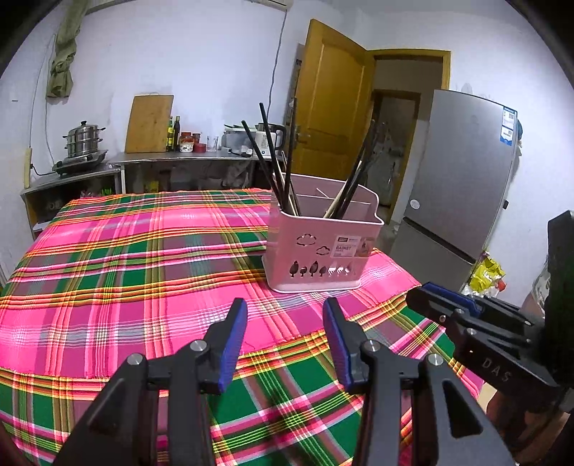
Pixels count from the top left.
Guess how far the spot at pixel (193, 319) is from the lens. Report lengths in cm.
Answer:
22.2 cm
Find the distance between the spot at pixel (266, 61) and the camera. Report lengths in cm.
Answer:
134.0 cm
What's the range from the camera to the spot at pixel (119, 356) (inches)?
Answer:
6.0 in
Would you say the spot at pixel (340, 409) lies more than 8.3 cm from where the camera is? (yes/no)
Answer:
yes
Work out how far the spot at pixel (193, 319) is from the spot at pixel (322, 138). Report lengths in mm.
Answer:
1727 mm
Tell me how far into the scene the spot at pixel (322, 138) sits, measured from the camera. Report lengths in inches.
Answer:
63.2 in
